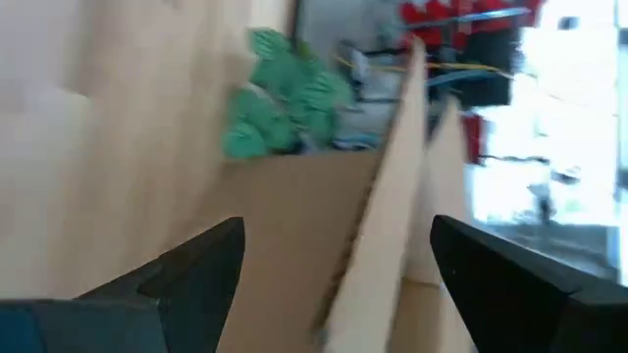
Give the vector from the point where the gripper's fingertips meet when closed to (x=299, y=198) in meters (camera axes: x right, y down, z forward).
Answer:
(-0.025, 0.003, 0.226)

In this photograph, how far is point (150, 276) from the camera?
62mm

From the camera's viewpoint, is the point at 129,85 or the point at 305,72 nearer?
the point at 129,85

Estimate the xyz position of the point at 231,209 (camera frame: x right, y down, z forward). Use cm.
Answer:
(-9.8, 3.7, 37.9)

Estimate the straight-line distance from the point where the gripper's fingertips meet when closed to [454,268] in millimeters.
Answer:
36

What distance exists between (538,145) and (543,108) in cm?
37.3

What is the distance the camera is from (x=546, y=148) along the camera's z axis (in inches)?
125.29

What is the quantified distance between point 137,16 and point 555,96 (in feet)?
12.67

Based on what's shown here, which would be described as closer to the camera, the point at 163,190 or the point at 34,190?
the point at 34,190

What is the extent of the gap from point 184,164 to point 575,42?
3970 millimetres

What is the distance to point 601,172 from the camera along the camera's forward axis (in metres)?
3.05

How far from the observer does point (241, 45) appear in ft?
1.61

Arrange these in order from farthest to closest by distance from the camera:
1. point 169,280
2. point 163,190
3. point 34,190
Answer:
point 163,190 → point 34,190 → point 169,280

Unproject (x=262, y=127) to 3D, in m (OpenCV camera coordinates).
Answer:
(-0.068, -0.066, 0.423)

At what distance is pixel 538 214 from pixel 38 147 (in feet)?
12.97

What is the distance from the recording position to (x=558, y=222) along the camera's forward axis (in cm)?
320.8

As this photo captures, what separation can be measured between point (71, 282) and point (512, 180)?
12.459 ft

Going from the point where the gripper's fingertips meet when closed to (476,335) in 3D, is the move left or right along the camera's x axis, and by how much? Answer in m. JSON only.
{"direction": "right", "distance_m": 0.032}

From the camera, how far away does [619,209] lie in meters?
3.03

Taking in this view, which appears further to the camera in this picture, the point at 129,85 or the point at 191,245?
the point at 129,85

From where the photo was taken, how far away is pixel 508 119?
3.28m

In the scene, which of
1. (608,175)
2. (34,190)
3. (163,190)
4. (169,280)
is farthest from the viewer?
(608,175)

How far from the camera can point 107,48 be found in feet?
0.99

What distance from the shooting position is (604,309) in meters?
0.05

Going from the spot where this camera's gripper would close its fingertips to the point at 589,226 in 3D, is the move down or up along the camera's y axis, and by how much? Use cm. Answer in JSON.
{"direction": "down", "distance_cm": 45.9}

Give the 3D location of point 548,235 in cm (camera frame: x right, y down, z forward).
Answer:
(241.1, 59.6, 324.2)

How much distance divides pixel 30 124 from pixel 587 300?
1.109 feet
